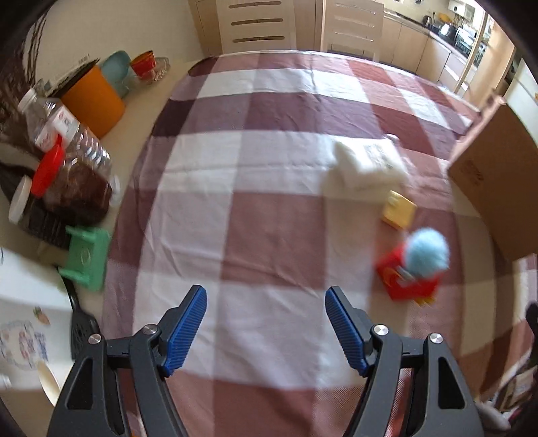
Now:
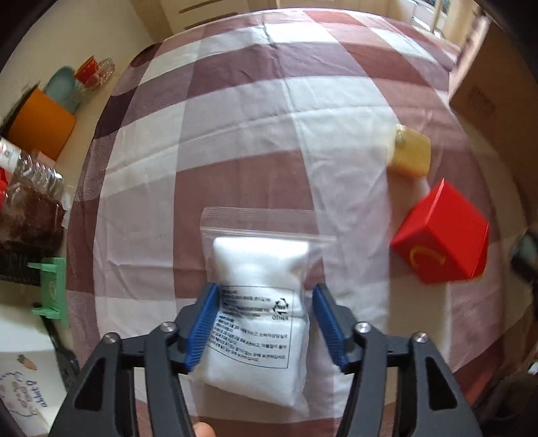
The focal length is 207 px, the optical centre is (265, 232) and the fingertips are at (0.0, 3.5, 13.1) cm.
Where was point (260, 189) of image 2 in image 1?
[293, 218]
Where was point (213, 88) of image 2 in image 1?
[267, 127]
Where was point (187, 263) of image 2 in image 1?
[235, 258]
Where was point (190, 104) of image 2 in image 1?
[246, 135]
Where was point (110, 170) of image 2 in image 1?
[169, 170]
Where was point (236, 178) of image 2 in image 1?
[278, 206]
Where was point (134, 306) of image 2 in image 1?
[180, 283]
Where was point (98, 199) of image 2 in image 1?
[154, 191]
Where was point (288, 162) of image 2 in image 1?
[314, 203]
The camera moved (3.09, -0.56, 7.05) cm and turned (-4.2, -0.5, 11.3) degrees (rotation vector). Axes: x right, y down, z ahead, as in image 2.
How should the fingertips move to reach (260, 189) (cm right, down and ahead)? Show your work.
Same point in image 1: (293, 218)
Lens distortion: small
With the camera's turn undone = (293, 218) rotated by (4.2, 0.5, -11.3) degrees = (290, 197)
Parallax in x = 290 - 260 = 30 px
Pixels from centre = 290 - 265 = 25 px
Depth = (focal length * move right - pixels from centre * move ahead) / parallax = (207 * 3.09 - 25 * 7.05) / 30 = (639.63 - 176.25) / 30 = 463.38 / 30 = 15.4 cm
Right of the camera = (x - centre x) * depth / focal length = (260 - 265) * 15.4 / 207 = -0.4 cm
Down from the camera = (y - centre y) * depth / focal length = (189 - 232) * 15.4 / 207 = -3.2 cm
Offset = (right, down, depth) - fingertips = (-0.4, -3.2, 15.4) - (0.0, 3.5, 13.1) = (-0.4, -6.7, 2.3) cm
Would the fingertips close on that exact spot? no
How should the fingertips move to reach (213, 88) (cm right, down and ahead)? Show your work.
Same point in image 1: (267, 127)
Lens distortion: too large to triangulate
Depth by eye ~ 18.3 cm
Right of the camera ~ -5.7 cm
Down from the camera ~ -15.9 cm
Offset = (right, down, depth) - fingertips = (-5.7, -15.9, 18.3) - (0.0, 3.5, 13.1) = (-5.7, -19.4, 5.2) cm
Would the fingertips close on that exact spot? no
